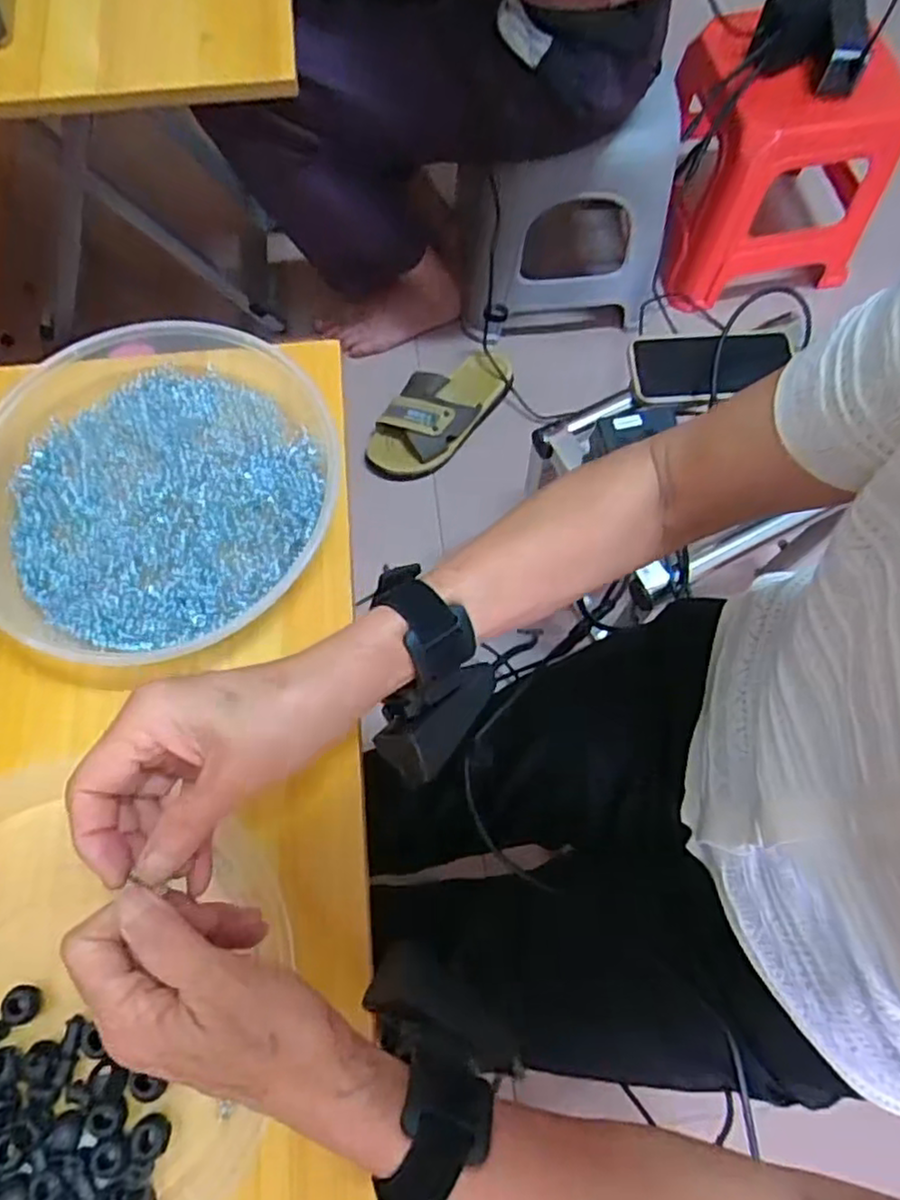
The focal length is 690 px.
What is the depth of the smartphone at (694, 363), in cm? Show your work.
Edge pixels: (629, 367), (790, 359)
True span across the view ~ 16.5 cm
Span in the image = sqrt((790 - 629)**2 + (367 - 359)**2) = 161 px
Distance = focal length * true span / span in the image = 690 * 16.5 / 161 = 70.7 cm
